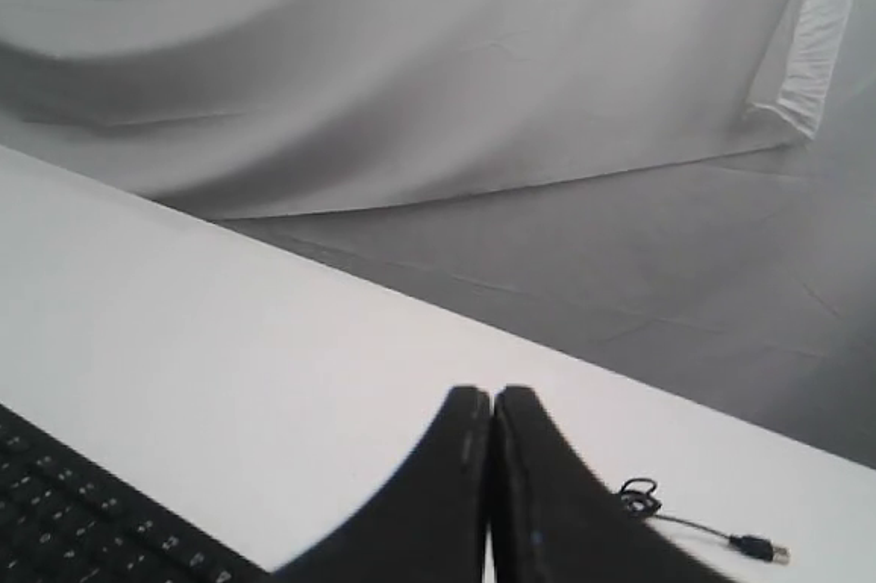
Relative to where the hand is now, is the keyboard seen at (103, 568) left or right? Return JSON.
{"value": "left"}
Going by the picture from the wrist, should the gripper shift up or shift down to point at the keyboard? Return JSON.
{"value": "down"}
